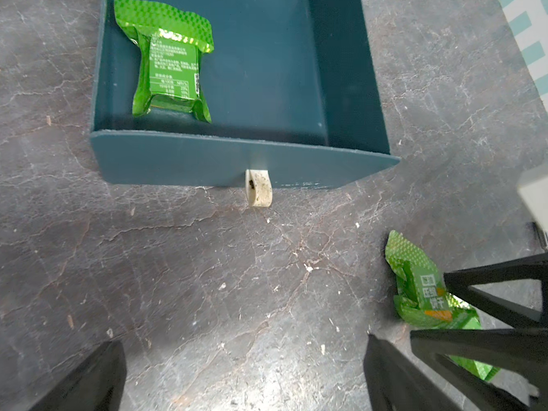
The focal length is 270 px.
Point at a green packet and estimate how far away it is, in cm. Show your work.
Position in the image: (169, 33)
Edge pixels: (161, 107), (164, 3)
Size in pixels = sqrt((164 - 161)^2 + (107 - 3)^2) = 104 px
Real size ≈ 7.3 cm
Depth = focal length * real size / size in pixels = 270 * 7.3 / 104 = 19.0 cm
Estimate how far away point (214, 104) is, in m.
0.214
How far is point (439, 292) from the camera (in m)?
0.229
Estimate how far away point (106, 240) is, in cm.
16.7
